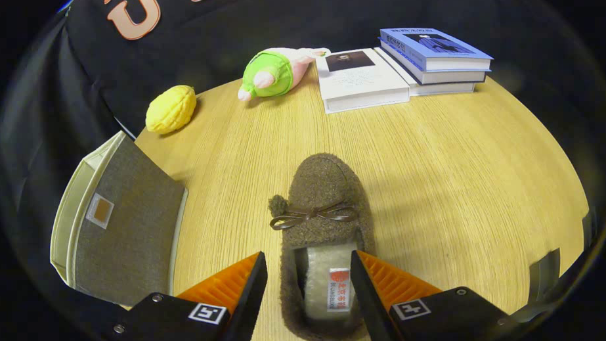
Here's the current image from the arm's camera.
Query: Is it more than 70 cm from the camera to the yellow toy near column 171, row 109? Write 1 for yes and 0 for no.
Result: 0
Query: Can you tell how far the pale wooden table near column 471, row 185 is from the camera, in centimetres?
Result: approx. 21.6 cm
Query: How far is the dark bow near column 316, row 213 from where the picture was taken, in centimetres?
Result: approx. 17.6 cm
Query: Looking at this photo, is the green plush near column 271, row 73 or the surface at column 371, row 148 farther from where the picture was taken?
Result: the green plush near column 271, row 73
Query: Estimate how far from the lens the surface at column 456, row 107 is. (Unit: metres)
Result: approx. 0.303 m
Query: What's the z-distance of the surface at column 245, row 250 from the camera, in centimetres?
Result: approx. 25.6 cm
